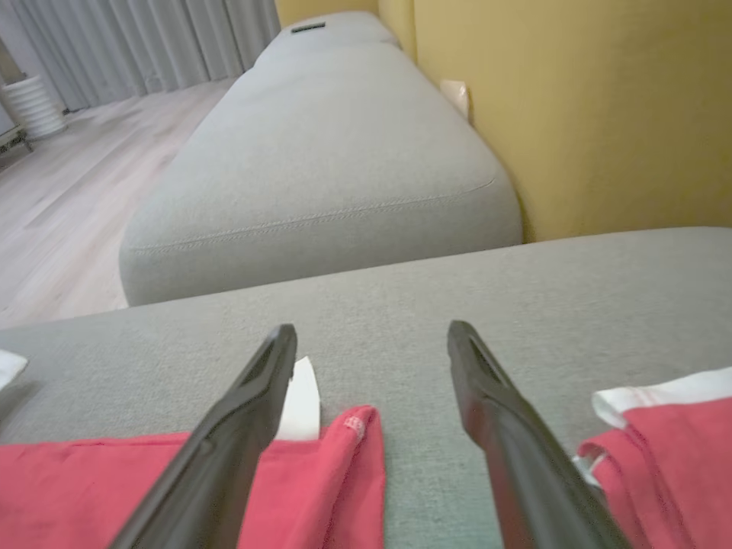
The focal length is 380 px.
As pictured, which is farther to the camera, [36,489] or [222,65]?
[222,65]

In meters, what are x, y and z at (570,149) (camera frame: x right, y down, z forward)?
(0.225, -0.137, 0.421)

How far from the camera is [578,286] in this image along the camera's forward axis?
0.263 m

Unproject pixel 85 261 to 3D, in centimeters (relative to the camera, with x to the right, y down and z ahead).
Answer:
(-88.4, -4.2, 117.9)

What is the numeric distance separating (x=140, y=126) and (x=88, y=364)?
8.927 feet

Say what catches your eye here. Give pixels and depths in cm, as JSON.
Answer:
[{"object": "yellow wall", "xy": [626, 106], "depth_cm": 36.1}]

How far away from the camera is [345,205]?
1.572 feet

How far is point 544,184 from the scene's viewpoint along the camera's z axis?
47.8cm

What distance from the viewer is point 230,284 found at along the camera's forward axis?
1.594ft

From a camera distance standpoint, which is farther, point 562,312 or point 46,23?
point 46,23

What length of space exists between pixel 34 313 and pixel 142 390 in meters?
1.084

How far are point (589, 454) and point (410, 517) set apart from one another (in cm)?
7.9

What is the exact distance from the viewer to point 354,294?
29.2 cm

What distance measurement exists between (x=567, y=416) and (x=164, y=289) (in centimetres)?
48.1

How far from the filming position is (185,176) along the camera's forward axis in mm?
578

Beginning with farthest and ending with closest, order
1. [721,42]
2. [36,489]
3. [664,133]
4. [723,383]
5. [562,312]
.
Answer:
[664,133]
[721,42]
[562,312]
[36,489]
[723,383]

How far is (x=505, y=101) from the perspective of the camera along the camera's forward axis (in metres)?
0.555

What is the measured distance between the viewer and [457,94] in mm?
744
